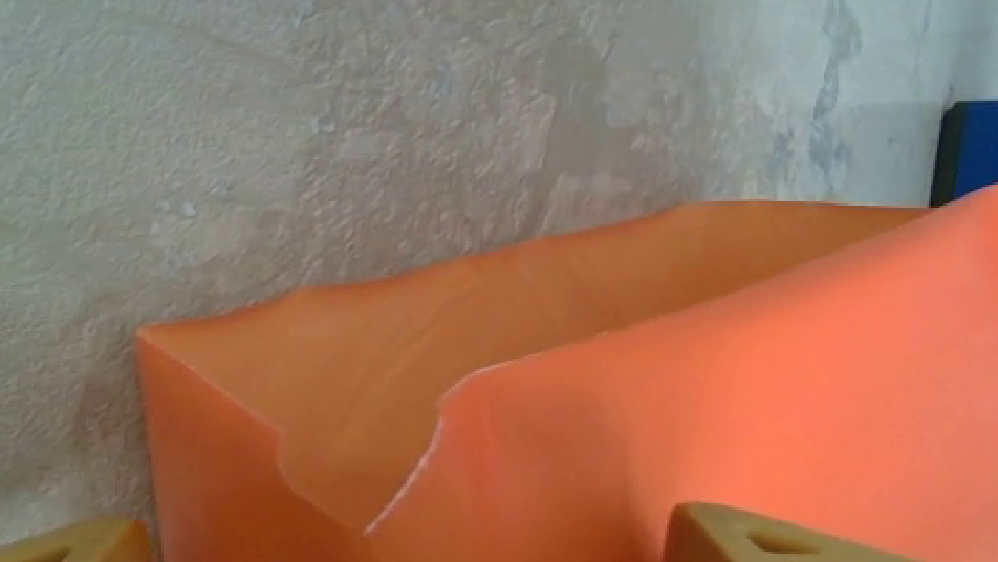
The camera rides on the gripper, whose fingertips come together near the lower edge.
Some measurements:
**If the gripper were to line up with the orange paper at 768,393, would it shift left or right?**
right

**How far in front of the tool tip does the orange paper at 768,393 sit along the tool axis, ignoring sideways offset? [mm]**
approximately 20 mm

